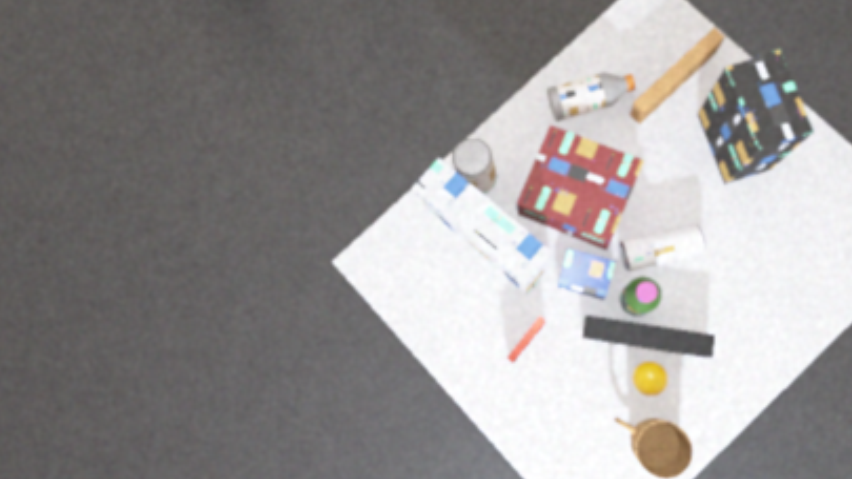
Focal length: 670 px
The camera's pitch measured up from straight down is 15 deg.
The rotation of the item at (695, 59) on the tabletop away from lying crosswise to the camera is 42 deg.
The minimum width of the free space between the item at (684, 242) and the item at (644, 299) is 18 mm.
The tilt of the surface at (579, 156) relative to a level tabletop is 0 deg.
